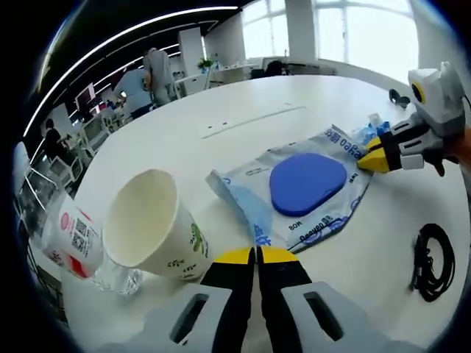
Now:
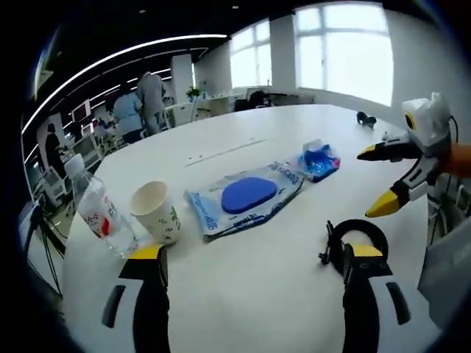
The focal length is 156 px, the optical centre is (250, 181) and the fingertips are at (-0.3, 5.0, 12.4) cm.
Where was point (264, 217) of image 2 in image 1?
[342, 221]
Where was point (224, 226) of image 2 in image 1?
[284, 241]
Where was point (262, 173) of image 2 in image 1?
[320, 148]
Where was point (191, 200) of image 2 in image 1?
[224, 187]
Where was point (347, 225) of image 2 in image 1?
[427, 232]
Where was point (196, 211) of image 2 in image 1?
[235, 210]
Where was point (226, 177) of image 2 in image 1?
[269, 151]
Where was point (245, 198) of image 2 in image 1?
[309, 189]
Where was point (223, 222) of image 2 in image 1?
[280, 234]
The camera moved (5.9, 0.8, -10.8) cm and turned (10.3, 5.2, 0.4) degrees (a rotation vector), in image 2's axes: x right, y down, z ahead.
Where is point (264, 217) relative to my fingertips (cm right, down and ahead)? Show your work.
Same point in image 1: (342, 221)
Lens distortion: too large to triangulate
Depth by eye: about 24.2 cm
Right of the camera: about 2.3 cm
Down from the camera: about 5.7 cm
Offset = (right, down, depth) - fingertips = (2.3, 5.7, 24.2) - (-0.3, 5.0, 12.4) = (2.6, 0.7, 11.8) cm
Between the fingers? no
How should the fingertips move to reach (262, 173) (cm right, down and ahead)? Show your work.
Same point in image 1: (320, 148)
Lens distortion: too large to triangulate
Depth by eye: about 33.3 cm
Right of the camera = (x - centre x) * depth / focal length = (262 - 250) * 33.3 / 156 = 2.6 cm
Down from the camera = (y - centre y) * depth / focal length = (173 - 181) * 33.3 / 156 = -1.7 cm
Offset = (right, down, depth) - fingertips = (2.6, -1.7, 33.3) - (-0.3, 5.0, 12.4) = (2.9, -6.7, 20.9) cm
Between the fingers? no
